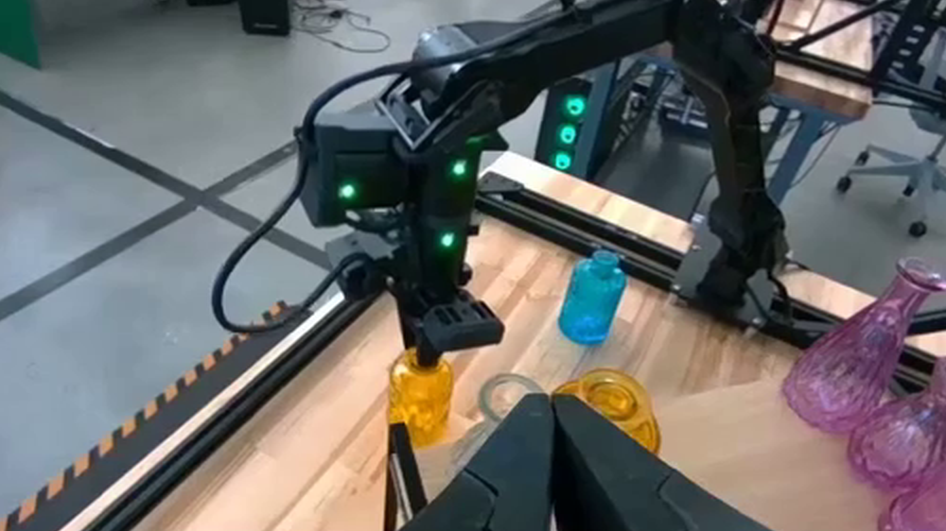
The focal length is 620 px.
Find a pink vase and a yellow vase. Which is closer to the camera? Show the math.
Pink vase: at (833, 386), depth: about 47.8 cm
Yellow vase: at (422, 384), depth: about 55.1 cm
Compare the depths: 47.8 < 55.1
Answer: pink vase
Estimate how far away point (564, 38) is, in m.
0.425
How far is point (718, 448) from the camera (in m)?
0.465
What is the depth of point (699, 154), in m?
2.613
